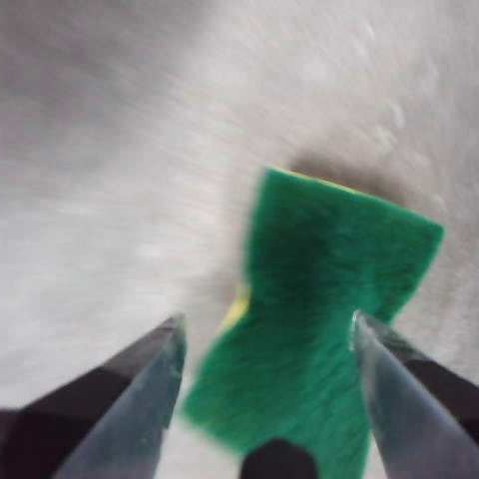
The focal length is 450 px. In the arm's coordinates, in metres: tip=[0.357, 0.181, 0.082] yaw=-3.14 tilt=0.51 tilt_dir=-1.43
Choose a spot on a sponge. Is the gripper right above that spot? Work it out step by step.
Sponge: pixel (333, 249)
Spot straight below the gripper: (276, 320)
Error right in the picture ≈ 0.021 m
Error up in the picture ≈ 0.026 m
Picture right, in the arm's axes = (cos(yaw), sin(yaw)) = (cos(-3.14), sin(-3.14)) = (-1.000, -0.002)
Picture up, in the arm's axes = (-sin(yaw), cos(yaw)) = (0.002, -1.000)
Move = error right × picture right + error up × picture up = 0.021 × (-1.000, -0.002) + 0.026 × (0.002, -1.000) = (-0.021, -0.026) m
Goal = tip + move = (0.357, 0.181) + (-0.021, -0.026) = (0.336, 0.155) m
Length of the move = √((-0.021)² + (-0.026)²) = 0.033 m
Lined up (within 0.02 m)? 0.033 ≥ 0.02, so no
